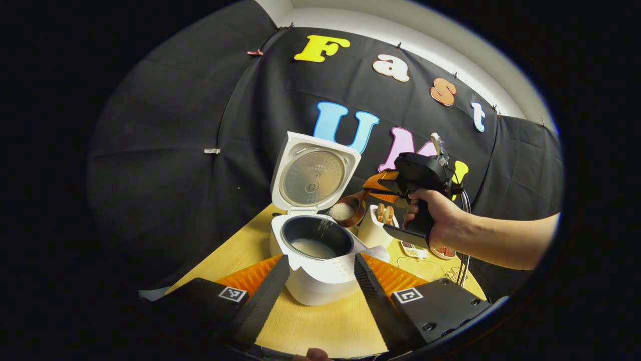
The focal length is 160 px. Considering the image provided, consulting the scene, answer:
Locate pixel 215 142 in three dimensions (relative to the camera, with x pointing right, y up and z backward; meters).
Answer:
(-0.550, 0.241, -0.680)

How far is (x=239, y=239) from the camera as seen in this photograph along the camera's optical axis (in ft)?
1.457

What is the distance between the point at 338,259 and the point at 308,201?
23.8cm

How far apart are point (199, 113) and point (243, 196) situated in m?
0.574

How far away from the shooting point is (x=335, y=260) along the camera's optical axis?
28.2 cm

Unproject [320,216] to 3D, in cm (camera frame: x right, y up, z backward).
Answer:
(0.0, -12.0, -49.5)

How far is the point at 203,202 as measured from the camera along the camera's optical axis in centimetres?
70.6

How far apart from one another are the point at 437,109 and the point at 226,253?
49.56 inches

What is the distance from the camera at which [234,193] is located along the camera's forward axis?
82.7 cm

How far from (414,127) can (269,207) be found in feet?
2.955

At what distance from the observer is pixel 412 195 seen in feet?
0.812

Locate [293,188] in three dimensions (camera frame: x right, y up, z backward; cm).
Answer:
(-7.3, -1.7, -42.7)

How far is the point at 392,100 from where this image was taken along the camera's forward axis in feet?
2.268

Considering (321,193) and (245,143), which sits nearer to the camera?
(321,193)

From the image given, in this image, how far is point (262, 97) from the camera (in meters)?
0.695

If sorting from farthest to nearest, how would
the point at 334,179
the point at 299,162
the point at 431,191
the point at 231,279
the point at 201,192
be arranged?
1. the point at 201,192
2. the point at 334,179
3. the point at 299,162
4. the point at 431,191
5. the point at 231,279

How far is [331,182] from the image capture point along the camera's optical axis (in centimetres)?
48.0

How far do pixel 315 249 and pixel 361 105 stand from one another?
768 millimetres

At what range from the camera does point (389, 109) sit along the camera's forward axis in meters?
0.707

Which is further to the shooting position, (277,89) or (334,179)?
(277,89)

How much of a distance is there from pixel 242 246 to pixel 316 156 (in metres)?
0.376

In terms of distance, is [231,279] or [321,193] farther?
[321,193]

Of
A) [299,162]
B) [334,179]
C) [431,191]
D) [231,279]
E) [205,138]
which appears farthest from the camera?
[205,138]
